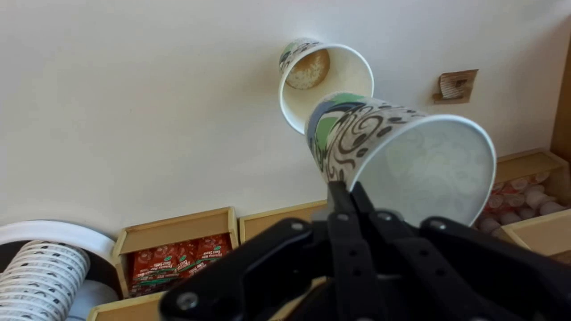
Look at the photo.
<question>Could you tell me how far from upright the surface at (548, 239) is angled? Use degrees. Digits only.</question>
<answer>43</answer>
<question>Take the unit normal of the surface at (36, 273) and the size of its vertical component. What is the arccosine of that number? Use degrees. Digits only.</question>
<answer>87</answer>
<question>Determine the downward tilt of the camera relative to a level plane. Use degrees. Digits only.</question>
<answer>57</answer>
